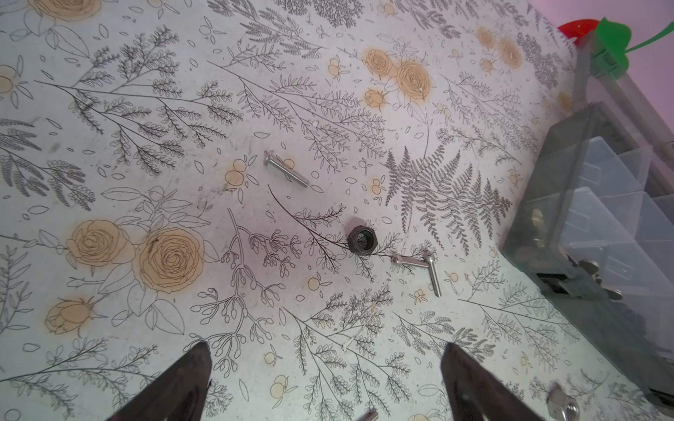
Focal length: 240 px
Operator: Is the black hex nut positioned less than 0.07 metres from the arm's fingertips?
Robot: no
